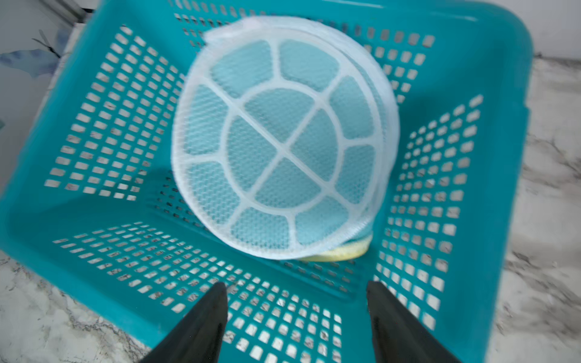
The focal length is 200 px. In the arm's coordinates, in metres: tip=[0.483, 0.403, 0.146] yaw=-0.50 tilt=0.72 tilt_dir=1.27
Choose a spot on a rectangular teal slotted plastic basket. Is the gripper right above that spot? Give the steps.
Rectangular teal slotted plastic basket: pixel (94, 217)
Spot straight below the gripper: (312, 262)
Gap right in the image ≈ -0.213 m
Gap up in the image ≈ 0.039 m
Image right, in the arm's axes = (cos(yaw), sin(yaw)) = (cos(-0.50), sin(-0.50)) = (0.878, -0.479)
Image up, in the arm's axes = (-sin(yaw), cos(yaw)) = (0.479, 0.878)
Move = gap right × image right + gap up × image up = -0.213 × (0.878, -0.479) + 0.039 × (0.479, 0.878) = (-0.168, 0.136) m
Target = tip + move = (0.483, 0.403) + (-0.168, 0.136) = (0.315, 0.539) m
Distance to move = √((-0.168)² + 0.136²) = 0.216 m
Lined up (within 0.02 m)? 0.216 ≥ 0.02, so no
